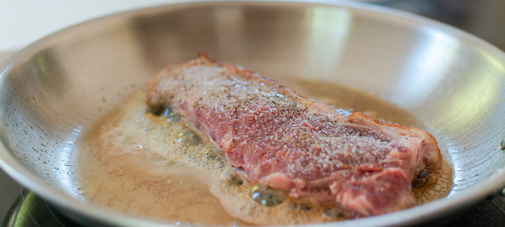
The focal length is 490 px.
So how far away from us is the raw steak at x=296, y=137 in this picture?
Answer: 29.9 cm
